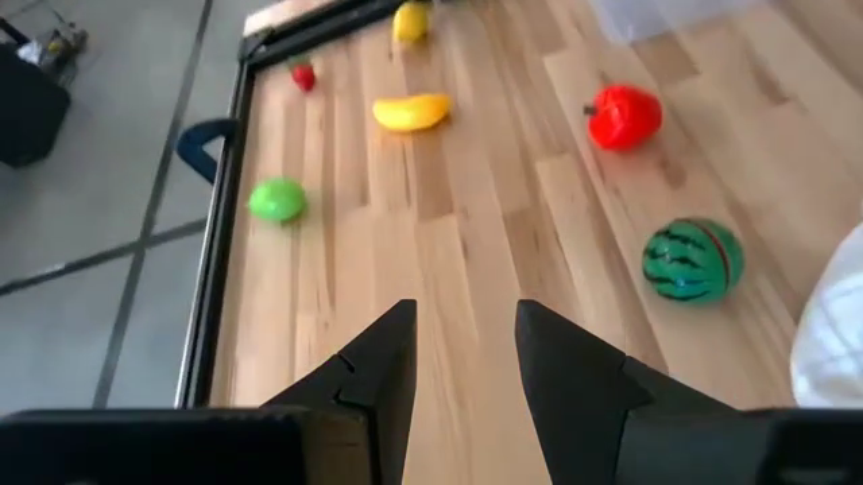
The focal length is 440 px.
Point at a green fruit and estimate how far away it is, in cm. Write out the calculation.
Pixel: (693, 263)
Edge pixels: (693, 218), (693, 302)
Apparent span = 302 − 218 = 84 px
Physical span ≈ 5.7 cm
Distance = focal length × physical span / apparent span = 440 × 5.7 / 84 = 29.9 cm
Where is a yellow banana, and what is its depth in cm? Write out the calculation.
Pixel: (411, 113)
Edge pixels: (374, 118), (449, 108)
Apparent span = √((449 − 374)² + (118 − 108)²) = 76 px
Physical span ≈ 8.8 cm
Distance = focal length × physical span / apparent span = 440 × 8.8 / 76 = 50.9 cm
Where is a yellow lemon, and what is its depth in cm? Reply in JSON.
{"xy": [402, 35], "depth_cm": 58.5}
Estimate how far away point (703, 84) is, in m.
0.407
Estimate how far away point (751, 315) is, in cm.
30.0
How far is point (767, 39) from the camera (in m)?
0.406
